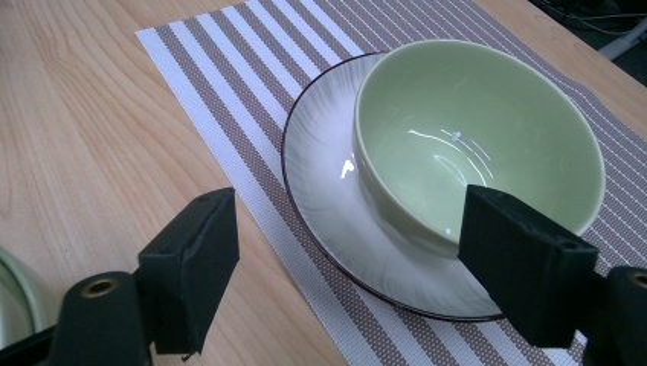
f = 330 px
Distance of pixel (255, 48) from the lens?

Around 26.6 cm.

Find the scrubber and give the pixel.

I don't see a scrubber.

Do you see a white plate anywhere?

Yes.

